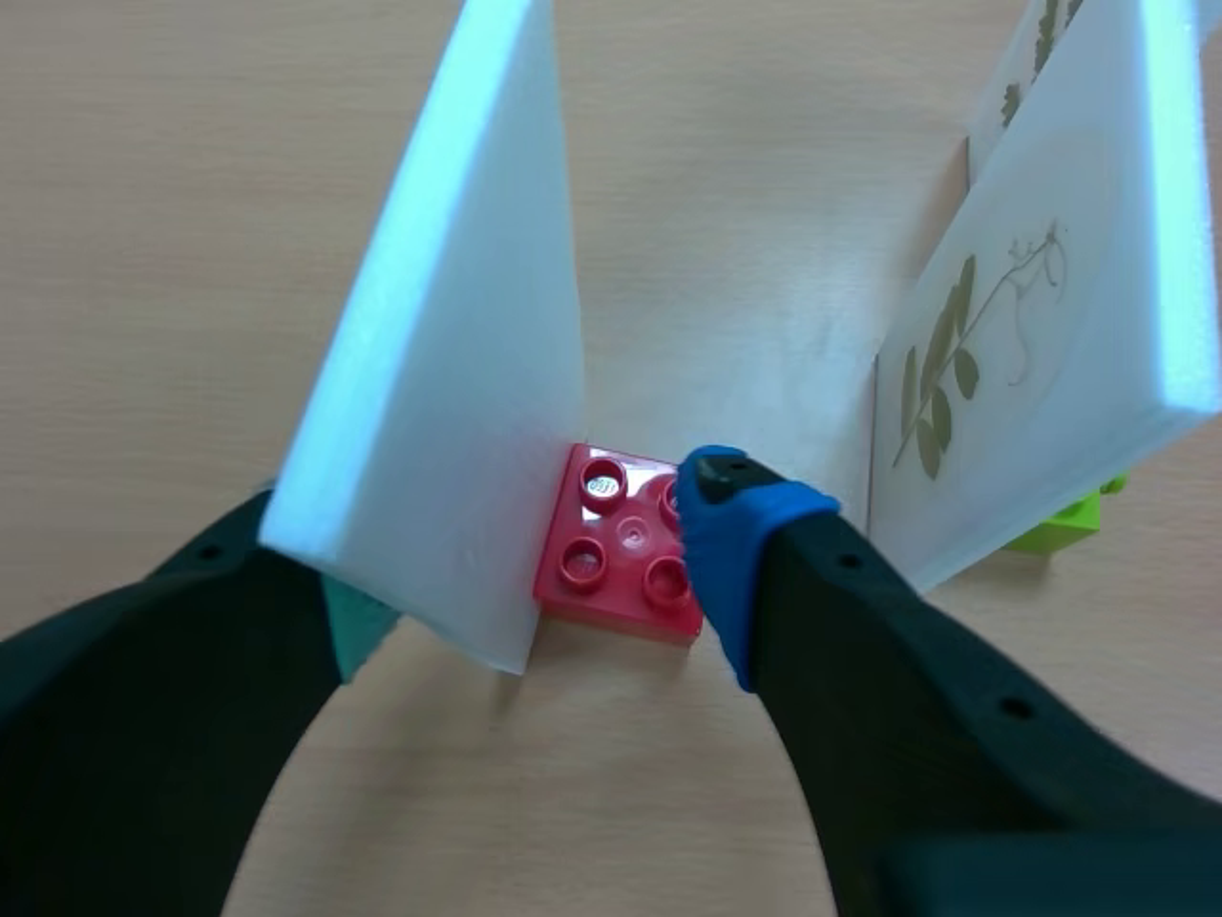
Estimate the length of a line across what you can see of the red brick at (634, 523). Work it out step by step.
True size ≈ 3.6 cm
Opposite edges: (612, 629), (648, 459)
Size in pixels = √((648 − 612)² + (629 − 459)²) = 174 px
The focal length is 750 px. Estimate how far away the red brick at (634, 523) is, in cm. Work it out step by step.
Depth = focal length × true size / size in pixels = 750 × 3.6 / 174 = 15.5 cm
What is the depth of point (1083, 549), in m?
0.159
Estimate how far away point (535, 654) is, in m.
0.158
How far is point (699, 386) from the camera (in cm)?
17.8
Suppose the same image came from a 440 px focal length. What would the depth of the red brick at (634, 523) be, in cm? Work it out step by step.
Depth = focal length × true size / size in pixels = 440 × 3.6 / 174 = 9.1 cm
